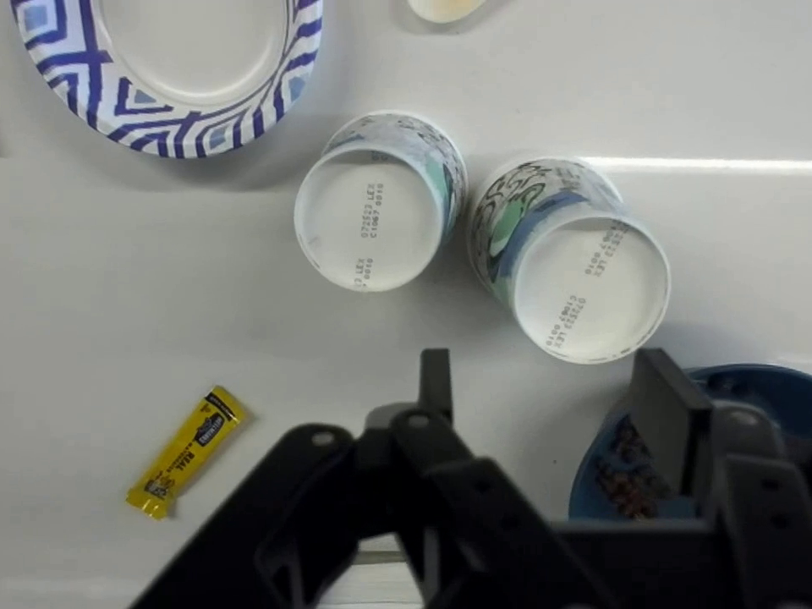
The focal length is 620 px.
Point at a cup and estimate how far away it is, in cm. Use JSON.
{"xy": [381, 195], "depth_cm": 25.5}
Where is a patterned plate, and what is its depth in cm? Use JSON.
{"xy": [167, 128], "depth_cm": 32.6}
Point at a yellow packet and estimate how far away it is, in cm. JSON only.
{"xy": [216, 415], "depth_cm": 40.0}
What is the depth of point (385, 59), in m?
0.340
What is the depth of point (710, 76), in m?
0.339
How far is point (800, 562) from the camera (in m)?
0.077
